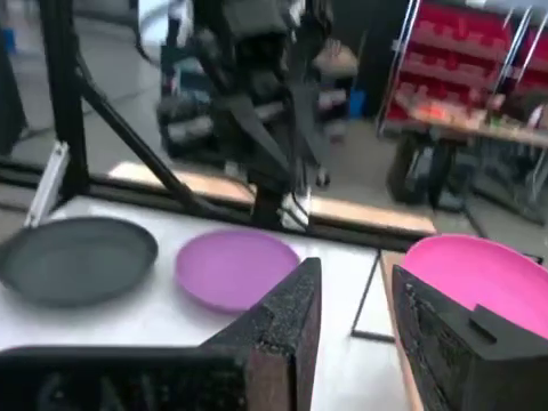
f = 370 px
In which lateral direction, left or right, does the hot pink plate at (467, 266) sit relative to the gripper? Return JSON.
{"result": "right"}

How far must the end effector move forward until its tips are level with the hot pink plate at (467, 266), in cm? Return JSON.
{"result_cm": 26.8}

